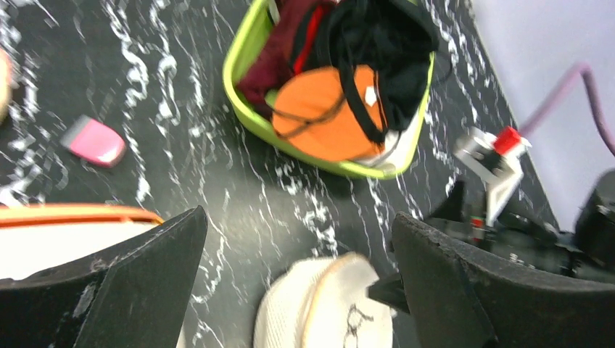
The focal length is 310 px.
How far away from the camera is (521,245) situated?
0.253 meters

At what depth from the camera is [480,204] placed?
0.890 feet

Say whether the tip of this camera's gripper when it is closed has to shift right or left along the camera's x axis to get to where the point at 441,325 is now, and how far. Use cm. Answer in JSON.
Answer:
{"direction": "right", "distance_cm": 4.4}

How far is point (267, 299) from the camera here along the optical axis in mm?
357

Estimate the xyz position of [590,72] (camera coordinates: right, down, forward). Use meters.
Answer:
(0.532, -0.193, 0.571)

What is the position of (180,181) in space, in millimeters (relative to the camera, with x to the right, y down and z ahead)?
(-152, 6, 392)

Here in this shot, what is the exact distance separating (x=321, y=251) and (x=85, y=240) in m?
0.316

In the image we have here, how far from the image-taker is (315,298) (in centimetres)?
32.2

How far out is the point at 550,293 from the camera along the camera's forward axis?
0.173 feet

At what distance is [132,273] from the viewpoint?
8.5 centimetres

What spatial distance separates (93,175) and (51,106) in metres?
0.098

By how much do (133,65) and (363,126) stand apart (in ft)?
1.038

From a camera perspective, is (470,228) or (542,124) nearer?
(470,228)

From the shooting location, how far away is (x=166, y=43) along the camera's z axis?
0.440m

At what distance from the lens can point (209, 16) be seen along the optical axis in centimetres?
47.7

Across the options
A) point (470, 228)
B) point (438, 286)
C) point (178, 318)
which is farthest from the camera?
point (470, 228)

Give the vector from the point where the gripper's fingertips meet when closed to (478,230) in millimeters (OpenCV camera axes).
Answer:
(141, 24, 96)

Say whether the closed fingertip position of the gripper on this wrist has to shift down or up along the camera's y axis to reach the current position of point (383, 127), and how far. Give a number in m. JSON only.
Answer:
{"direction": "up", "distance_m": 0.084}

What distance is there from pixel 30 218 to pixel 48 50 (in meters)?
0.361

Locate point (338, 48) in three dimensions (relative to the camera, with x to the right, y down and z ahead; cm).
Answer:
(4.6, -16.4, 39.9)

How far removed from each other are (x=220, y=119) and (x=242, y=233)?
15.9 centimetres

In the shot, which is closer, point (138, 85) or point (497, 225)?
point (497, 225)

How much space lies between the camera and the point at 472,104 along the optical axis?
62.2 centimetres

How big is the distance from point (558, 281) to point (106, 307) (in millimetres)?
102

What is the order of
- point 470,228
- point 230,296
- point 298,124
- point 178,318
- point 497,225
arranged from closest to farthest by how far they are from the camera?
1. point 178,318
2. point 470,228
3. point 497,225
4. point 298,124
5. point 230,296

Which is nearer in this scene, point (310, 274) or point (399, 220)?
point (399, 220)

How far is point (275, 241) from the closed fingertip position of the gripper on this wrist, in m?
0.272
